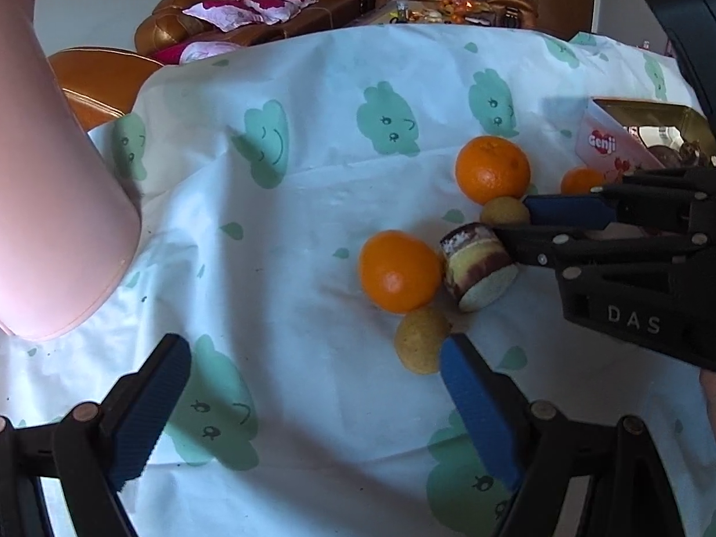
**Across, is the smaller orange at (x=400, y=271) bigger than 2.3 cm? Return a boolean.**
true

